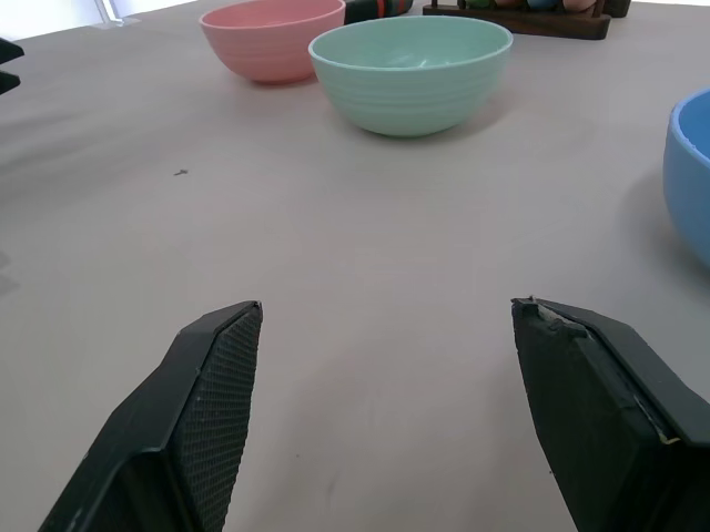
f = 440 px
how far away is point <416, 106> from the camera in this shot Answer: 25.3 centimeters
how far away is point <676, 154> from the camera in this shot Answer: 15.8 centimeters
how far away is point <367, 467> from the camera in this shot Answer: 12.4 centimeters
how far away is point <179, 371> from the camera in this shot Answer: 6.7 centimeters
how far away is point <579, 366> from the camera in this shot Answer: 7.1 centimeters
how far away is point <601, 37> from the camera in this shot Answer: 42.7 centimeters
